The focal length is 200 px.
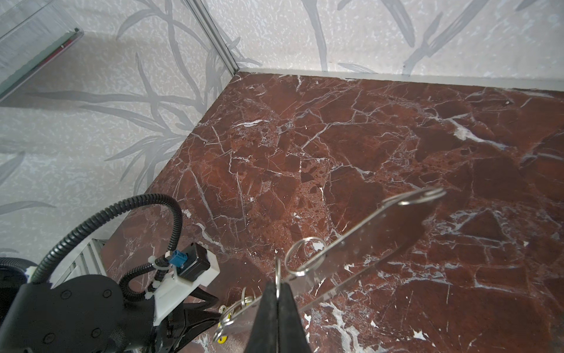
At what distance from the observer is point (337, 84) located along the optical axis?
19.51 inches

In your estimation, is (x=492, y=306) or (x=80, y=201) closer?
(x=492, y=306)

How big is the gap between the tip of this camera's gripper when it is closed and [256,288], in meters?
0.29

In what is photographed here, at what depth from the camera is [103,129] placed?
0.56 m

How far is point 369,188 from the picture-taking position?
0.35 meters

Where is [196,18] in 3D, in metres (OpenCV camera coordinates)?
(-0.255, -0.485, 0.645)

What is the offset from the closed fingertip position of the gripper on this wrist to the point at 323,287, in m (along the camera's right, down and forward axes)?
(0.077, 0.107, 0.211)

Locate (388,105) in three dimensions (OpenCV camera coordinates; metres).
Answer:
(0.235, -0.140, 0.408)

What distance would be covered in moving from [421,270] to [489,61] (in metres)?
0.37

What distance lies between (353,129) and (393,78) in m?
0.15

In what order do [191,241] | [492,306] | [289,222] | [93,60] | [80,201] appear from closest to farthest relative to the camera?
[492,306]
[289,222]
[191,241]
[93,60]
[80,201]

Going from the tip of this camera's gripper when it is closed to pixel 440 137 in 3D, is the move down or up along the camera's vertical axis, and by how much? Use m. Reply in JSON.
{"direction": "up", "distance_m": 0.115}

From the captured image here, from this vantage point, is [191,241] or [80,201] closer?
[191,241]

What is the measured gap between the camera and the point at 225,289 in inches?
14.56

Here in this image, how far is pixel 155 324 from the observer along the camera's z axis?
0.24m

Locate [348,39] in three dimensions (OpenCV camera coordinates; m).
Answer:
(0.172, -0.303, 0.463)

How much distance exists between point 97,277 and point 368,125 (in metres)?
0.46

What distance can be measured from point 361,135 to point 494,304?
29.0 cm

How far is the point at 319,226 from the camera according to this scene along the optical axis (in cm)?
35.2

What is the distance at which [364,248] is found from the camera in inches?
12.09

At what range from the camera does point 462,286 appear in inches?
9.72

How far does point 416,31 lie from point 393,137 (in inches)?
7.75

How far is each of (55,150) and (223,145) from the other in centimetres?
41.7

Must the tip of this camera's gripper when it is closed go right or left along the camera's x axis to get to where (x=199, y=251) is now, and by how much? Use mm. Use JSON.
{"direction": "left", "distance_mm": 96}

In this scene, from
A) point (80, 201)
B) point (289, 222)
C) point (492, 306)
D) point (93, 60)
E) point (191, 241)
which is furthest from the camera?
point (80, 201)

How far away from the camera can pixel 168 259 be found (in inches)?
9.76

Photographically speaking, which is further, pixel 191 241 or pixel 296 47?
pixel 296 47
